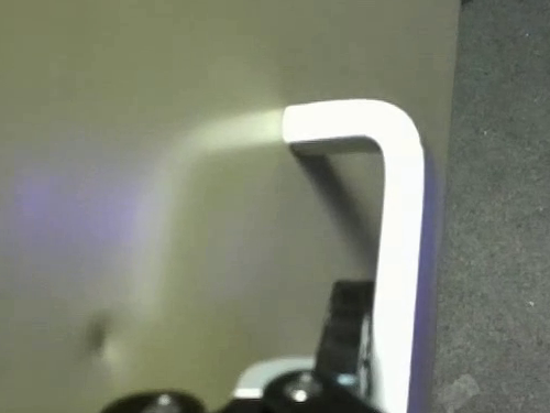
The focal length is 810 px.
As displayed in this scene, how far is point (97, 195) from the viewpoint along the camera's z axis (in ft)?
0.497

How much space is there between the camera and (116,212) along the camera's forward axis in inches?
6.04

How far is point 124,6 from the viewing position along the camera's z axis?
6.58 inches

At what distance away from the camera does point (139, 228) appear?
15.7 centimetres

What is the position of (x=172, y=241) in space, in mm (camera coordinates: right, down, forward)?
(-19, 7, 162)

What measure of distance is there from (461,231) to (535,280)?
0.169m

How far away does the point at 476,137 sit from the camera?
1.459m

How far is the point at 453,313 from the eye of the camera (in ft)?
4.409

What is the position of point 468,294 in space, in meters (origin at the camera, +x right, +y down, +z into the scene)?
(0.329, 0.150, 1.344)

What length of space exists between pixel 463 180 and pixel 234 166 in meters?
1.306

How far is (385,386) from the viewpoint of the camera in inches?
5.78

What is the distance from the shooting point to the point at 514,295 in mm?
1297

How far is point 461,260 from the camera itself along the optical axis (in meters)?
1.377

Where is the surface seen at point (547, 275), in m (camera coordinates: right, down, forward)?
(0.448, 0.114, 1.280)
